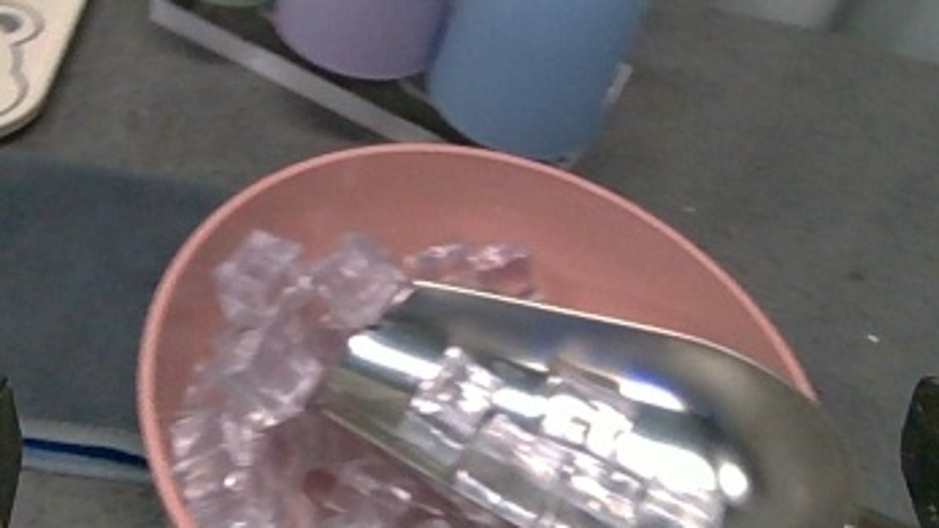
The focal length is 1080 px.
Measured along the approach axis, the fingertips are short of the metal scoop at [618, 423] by 15.7 centimeters.
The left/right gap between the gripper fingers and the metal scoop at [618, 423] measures 6.9 centimeters right.
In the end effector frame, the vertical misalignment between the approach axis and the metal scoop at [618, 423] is 15.1 centimeters down.
